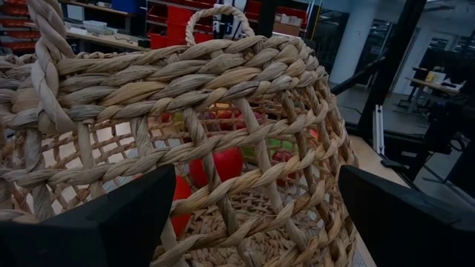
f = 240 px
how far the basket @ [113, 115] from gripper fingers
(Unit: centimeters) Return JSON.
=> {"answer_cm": 7.3}
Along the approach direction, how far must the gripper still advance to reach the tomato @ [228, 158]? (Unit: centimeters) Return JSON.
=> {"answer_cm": 22.2}
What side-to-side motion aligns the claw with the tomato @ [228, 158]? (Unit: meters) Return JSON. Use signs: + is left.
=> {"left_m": 0.027}
